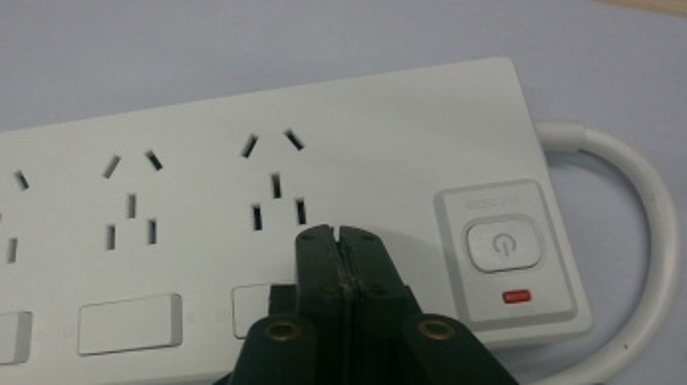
If someone who confuses left with right were asked to point at the object on the left here, which would they point at, the white power strip near (86, 253) or the power button near (503, 243)? The power button.
If a cloth is pulled across the picture starting from the right edge, which gets covered first: the white power strip near (86, 253) or the power button near (503, 243)? The power button.
